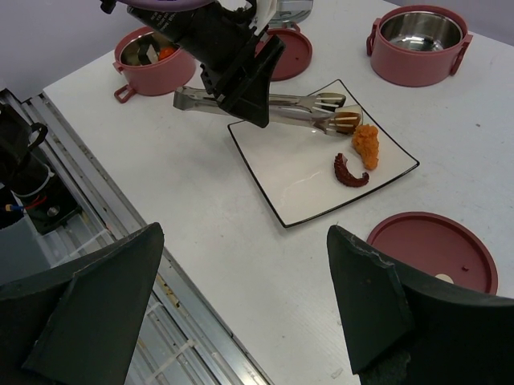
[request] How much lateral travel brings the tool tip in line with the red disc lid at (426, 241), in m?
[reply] Just about 0.221 m to the right.
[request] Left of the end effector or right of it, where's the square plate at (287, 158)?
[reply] That's right.
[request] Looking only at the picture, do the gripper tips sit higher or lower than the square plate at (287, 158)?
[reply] In the picture, the gripper tips appear lower than the square plate at (287, 158).
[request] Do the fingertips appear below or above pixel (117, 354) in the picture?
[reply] The fingertips appear above pixel (117, 354) in the picture.
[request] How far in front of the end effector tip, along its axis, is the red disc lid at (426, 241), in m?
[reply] Still 0.128 m.
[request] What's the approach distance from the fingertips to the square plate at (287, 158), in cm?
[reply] 27.3 cm more.
